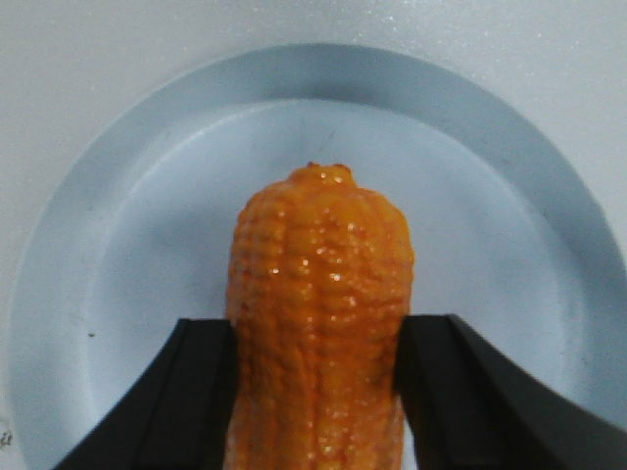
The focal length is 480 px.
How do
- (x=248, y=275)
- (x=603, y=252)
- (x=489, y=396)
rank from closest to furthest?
1. (x=489, y=396)
2. (x=248, y=275)
3. (x=603, y=252)

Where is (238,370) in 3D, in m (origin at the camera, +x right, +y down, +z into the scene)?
(-0.016, 0.033, 0.110)

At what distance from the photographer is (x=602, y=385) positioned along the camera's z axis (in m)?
0.15

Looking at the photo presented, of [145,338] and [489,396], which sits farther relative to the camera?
[145,338]

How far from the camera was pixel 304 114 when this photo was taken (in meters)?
0.16

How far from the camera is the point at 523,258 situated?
15.9 cm

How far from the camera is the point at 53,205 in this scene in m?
0.15

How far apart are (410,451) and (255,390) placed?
65mm

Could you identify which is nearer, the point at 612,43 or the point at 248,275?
the point at 248,275

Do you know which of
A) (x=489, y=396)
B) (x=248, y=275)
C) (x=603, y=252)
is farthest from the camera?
(x=603, y=252)

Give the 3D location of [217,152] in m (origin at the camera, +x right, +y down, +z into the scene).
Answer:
(-0.031, -0.023, 0.159)

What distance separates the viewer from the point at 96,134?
15.9cm

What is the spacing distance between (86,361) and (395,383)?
101 mm

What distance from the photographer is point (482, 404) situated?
86 mm

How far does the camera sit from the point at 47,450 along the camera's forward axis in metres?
0.14

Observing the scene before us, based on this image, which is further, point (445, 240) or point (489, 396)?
point (445, 240)

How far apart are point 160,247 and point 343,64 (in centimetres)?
8.4

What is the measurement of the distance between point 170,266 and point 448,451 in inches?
4.25

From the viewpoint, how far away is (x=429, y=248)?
0.16m

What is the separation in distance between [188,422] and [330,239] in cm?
4.5

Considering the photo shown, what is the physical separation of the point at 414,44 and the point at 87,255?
12.6 cm

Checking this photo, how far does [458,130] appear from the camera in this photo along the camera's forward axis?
0.15 metres

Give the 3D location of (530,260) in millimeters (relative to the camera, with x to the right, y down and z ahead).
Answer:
(72, 12, 159)
